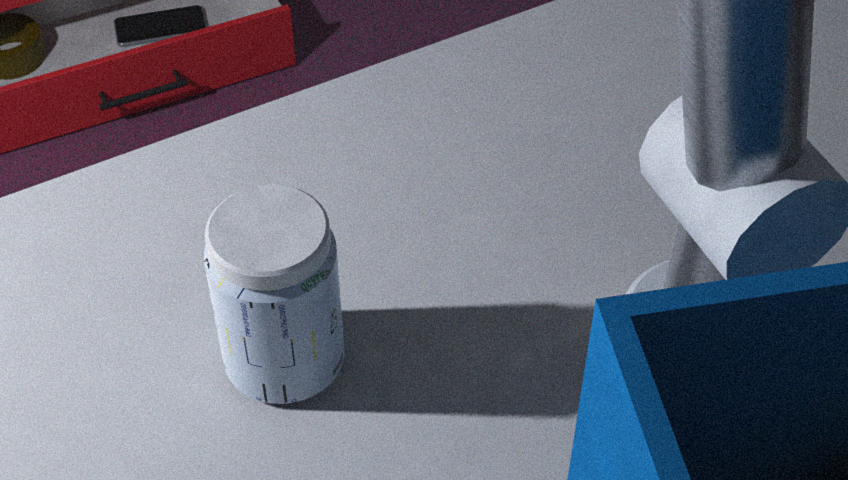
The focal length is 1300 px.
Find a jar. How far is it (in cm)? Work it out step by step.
Location: (275, 293)
Edges: (211, 299), (339, 289)
Span in the image = √((339 - 211)² + (299 - 289)²) = 128 px
Actual span ≈ 7.0 cm
Depth = focal length × actual span / span in the image = 1300 × 7.0 / 128 = 71.1 cm
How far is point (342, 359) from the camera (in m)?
0.772
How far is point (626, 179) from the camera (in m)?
0.884
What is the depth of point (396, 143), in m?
0.907
